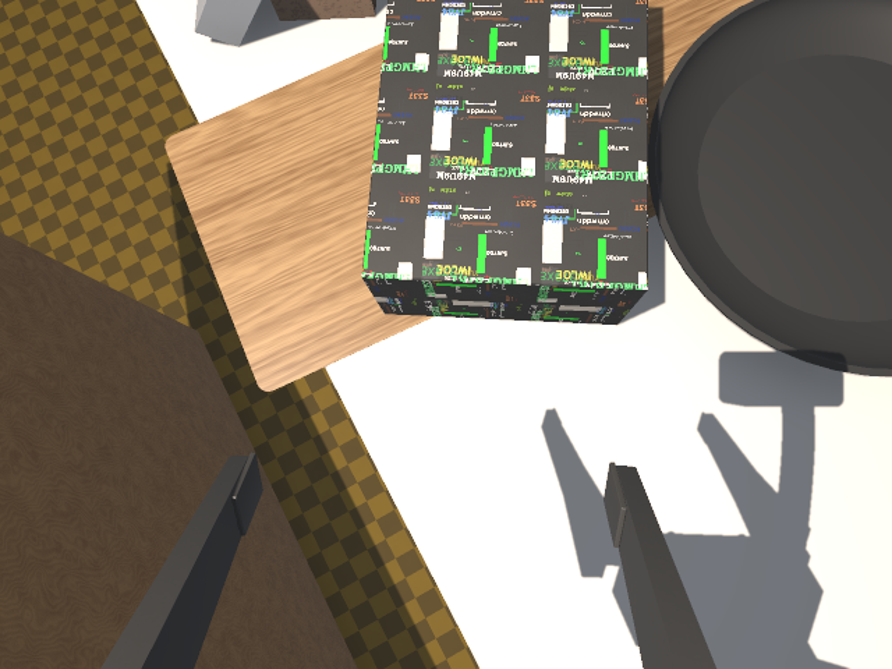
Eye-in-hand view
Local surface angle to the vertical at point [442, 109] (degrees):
90°
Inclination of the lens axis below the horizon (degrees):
77°
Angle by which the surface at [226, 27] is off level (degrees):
90°
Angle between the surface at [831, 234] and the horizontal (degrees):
0°
